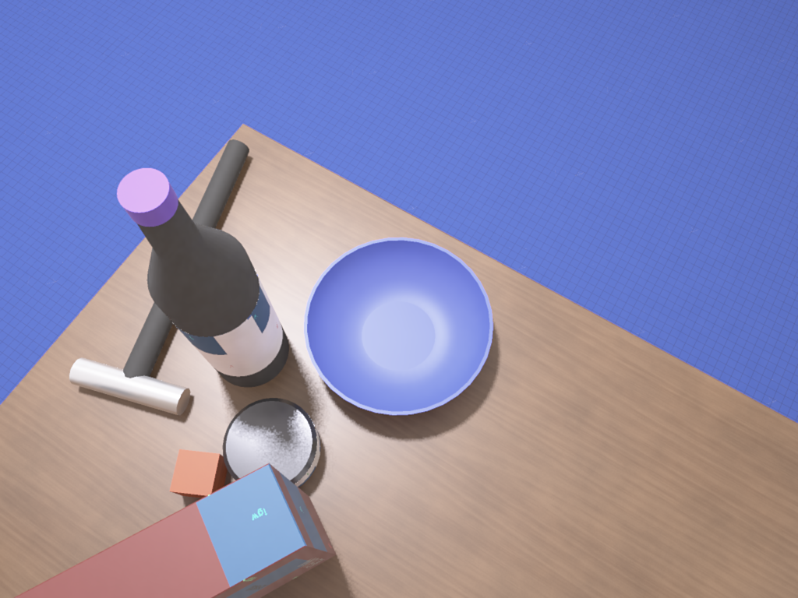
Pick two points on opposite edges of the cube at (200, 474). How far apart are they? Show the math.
True span ≈ 4.6 cm
Endpoints: (173, 471), (225, 477)
Apparent span = √((225 - 173)² + (477 - 471)²) = 52 px
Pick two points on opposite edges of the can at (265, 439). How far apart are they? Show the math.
True span ≈ 8.6 cm
Endpoints: (224, 435), (320, 446)
Apparent span = √((320 - 224)² + (446 - 435)²) = 97 px
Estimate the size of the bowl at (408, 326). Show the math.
True span ≈ 17.9 cm
Endpoints: (304, 326), (492, 326)
Apparent span = 492 - 304 = 188 px
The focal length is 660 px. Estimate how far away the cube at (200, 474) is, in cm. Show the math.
Depth = focal length · true span / apparent span = 660 · 4.6 / 52 = 58.4 cm
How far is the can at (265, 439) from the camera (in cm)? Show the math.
Depth = focal length · true span / apparent span = 660 · 8.6 / 97 = 58.5 cm
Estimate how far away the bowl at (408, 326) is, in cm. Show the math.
Depth = focal length · true span / apparent span = 660 · 17.9 / 188 = 62.8 cm
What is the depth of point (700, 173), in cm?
181.4
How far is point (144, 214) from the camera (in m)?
0.38
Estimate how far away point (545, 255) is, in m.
1.72
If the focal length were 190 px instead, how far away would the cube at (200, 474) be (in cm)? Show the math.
Depth = focal length · true span / apparent span = 190 · 4.6 / 52 = 16.8 cm
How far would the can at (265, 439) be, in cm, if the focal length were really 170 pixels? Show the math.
Depth = focal length · true span / apparent span = 170 · 8.6 / 97 = 15.1 cm
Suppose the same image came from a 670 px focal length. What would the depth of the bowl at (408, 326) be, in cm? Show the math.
Depth = focal length · true span / apparent span = 670 · 17.9 / 188 = 63.8 cm
